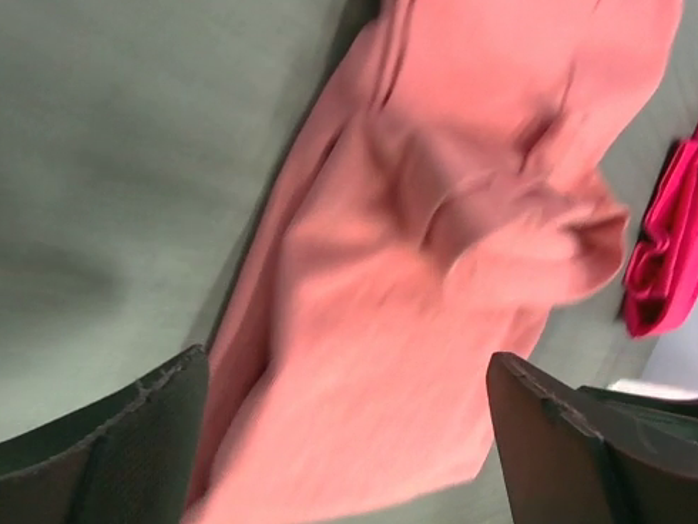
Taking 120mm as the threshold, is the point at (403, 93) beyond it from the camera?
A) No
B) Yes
B
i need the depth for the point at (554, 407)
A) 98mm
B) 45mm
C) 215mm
A
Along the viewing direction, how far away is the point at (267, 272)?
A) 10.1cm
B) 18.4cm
B
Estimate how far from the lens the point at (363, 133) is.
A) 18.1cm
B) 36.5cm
A
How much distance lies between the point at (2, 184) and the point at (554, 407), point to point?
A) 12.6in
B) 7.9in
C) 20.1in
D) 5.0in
D
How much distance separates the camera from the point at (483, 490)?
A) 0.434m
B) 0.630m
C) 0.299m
A
